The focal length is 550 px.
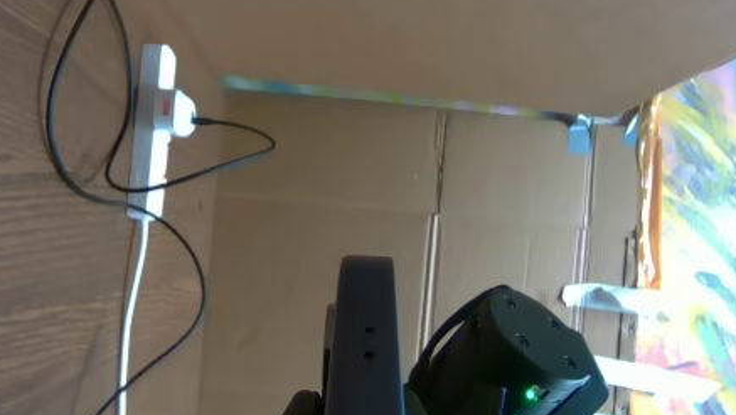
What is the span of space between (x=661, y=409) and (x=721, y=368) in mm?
152

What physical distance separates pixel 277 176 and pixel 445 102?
1.203ft

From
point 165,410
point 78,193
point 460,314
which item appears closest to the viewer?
point 460,314

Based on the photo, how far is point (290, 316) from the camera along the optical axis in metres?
1.084

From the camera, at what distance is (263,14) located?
747 millimetres

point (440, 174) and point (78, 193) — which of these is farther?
point (440, 174)

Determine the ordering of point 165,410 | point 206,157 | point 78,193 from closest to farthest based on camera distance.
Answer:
point 78,193 < point 165,410 < point 206,157

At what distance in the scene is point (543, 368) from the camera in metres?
0.241

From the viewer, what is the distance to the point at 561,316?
1123mm

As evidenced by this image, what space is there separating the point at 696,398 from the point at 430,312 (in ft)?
1.899

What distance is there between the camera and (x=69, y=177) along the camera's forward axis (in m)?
0.475

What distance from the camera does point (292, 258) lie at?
1.092 meters

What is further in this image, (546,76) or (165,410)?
(546,76)

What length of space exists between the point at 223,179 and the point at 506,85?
0.567m

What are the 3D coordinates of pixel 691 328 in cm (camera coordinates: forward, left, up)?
(114.4, -66.3, -24.8)

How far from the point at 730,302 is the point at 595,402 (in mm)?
1087

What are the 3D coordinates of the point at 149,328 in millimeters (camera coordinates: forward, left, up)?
(718, 296, -163)

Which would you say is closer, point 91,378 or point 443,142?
point 91,378

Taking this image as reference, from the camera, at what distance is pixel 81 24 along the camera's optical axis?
46.7 cm

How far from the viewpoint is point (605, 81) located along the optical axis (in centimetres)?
90.7

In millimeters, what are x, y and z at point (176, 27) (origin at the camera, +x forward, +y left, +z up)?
(740, 263, 244)

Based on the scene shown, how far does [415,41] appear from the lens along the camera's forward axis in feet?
2.618

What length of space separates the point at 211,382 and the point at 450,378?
0.914m
